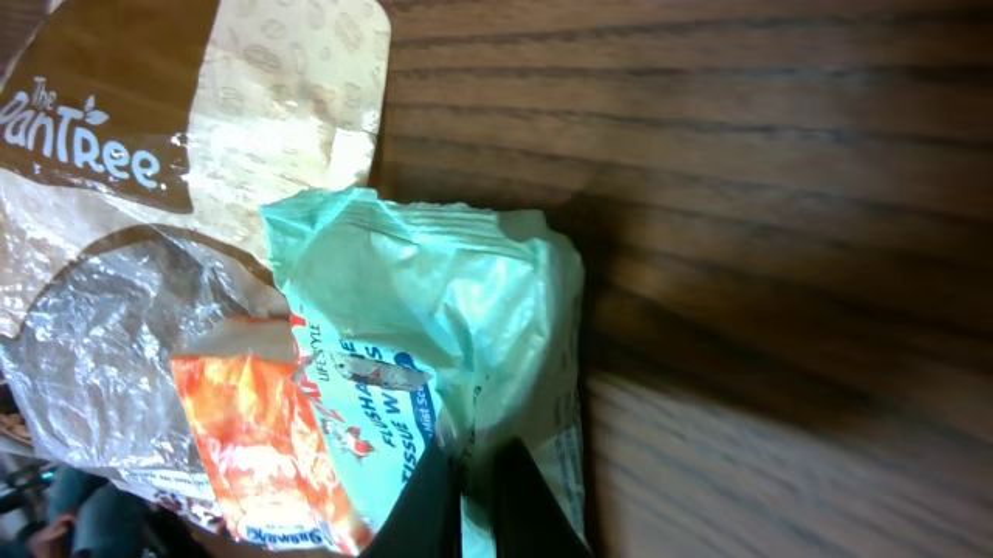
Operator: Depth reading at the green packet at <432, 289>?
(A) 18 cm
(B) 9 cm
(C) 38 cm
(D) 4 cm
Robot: (B) 9 cm
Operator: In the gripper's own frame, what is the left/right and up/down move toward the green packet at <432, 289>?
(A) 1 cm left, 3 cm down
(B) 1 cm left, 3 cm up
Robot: (B) 1 cm left, 3 cm up
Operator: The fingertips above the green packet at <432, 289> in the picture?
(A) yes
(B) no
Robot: (B) no
